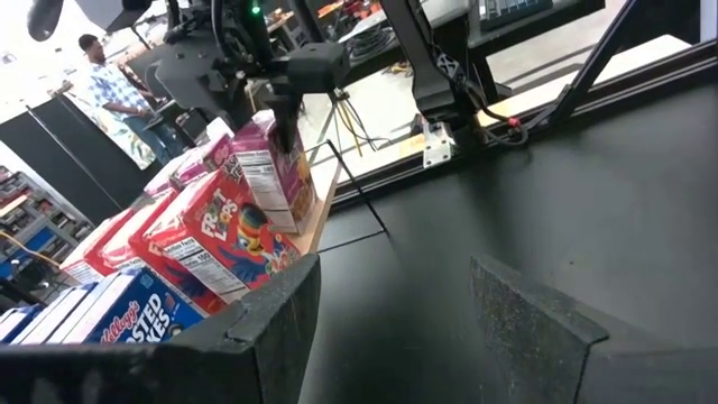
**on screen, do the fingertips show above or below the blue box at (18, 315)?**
Above

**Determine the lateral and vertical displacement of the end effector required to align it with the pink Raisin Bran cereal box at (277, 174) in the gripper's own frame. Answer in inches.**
3.8 left, then 1.6 down

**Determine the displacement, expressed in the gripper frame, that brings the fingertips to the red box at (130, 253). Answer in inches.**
7.8 left, then 3.2 down, then 6.5 forward

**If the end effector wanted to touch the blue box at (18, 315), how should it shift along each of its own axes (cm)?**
27.1 left, then 11.6 down, then 13.0 forward

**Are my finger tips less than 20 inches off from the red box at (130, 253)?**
Yep

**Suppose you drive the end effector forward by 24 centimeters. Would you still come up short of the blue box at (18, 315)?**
Nope

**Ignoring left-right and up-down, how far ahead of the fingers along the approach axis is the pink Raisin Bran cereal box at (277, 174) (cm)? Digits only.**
25.5

